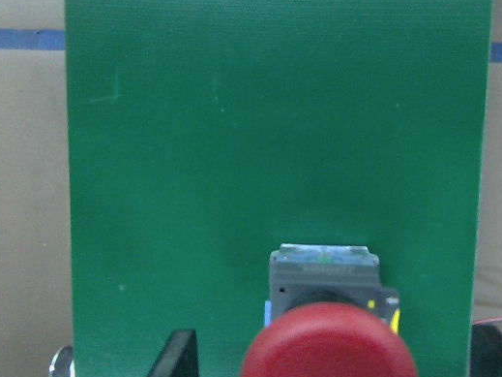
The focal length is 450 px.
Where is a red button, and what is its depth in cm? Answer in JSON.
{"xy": [325, 354], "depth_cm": 12.9}
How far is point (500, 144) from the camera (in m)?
0.231
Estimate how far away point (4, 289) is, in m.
0.245
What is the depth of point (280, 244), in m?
0.165
